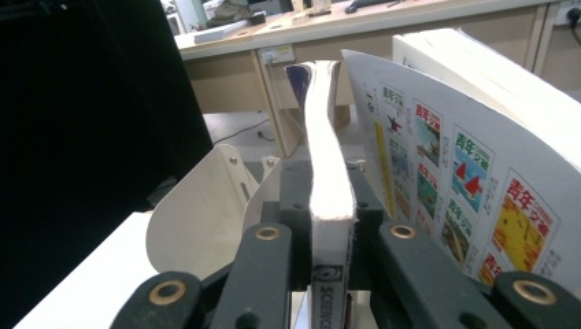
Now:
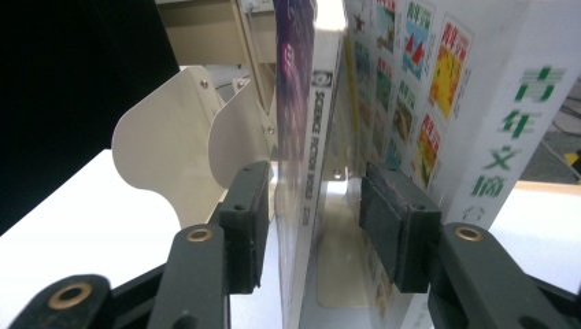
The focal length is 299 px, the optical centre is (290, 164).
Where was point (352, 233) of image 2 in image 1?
hidden
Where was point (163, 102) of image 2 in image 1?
[194, 184]
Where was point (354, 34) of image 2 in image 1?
[388, 132]
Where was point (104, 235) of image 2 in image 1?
hidden
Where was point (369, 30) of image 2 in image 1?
[407, 135]
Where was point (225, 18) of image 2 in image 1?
[246, 69]
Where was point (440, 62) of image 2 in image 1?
[507, 212]
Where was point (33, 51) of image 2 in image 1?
[72, 111]
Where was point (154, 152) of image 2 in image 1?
[184, 236]
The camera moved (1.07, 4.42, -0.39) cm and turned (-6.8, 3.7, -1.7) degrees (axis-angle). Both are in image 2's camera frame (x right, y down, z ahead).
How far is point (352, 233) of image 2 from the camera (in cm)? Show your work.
Same point in image 1: hidden, so can't triangulate
Depth ≈ 33.0 cm
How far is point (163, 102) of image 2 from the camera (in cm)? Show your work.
Same point in image 1: (194, 184)
Lens distortion: small
Without the rotation = (194, 184) rotated by (6.8, -3.7, 1.7) degrees = (172, 145)
Shift in y = 145 − 102 = 43 px
Pixels from centre = 145 − 164 = -19 px
Depth = (focal length × move down − pixels from centre × move ahead) ÷ shift = (299 × 4.42 − (-19) × (-0.39)) ÷ 43 = (1321.58 − 7.41) ÷ 43 = 1314.17 ÷ 43 = 30.6 cm
